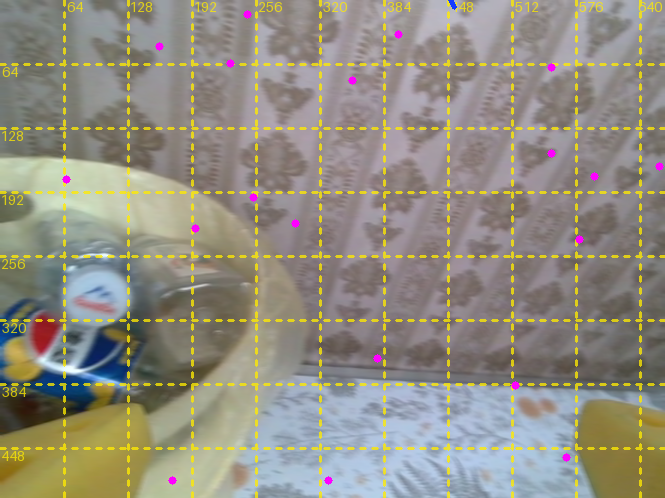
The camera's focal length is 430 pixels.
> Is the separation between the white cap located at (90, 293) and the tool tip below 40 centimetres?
yes
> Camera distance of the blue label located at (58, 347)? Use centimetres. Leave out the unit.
25.2
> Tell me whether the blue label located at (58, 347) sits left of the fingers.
yes
